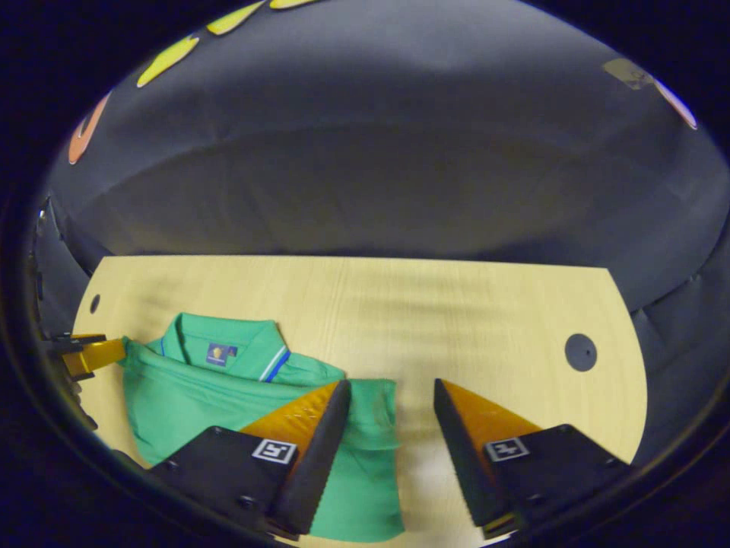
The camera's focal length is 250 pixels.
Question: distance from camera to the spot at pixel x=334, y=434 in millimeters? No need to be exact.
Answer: 98 millimetres

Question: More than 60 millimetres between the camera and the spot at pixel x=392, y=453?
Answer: Yes

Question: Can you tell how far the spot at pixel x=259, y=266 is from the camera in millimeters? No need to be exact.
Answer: 306 millimetres

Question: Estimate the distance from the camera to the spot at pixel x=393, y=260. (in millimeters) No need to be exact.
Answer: 301 millimetres

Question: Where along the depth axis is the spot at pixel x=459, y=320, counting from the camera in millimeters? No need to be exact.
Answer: 238 millimetres

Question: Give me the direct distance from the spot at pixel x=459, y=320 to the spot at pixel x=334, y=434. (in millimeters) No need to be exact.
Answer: 186 millimetres

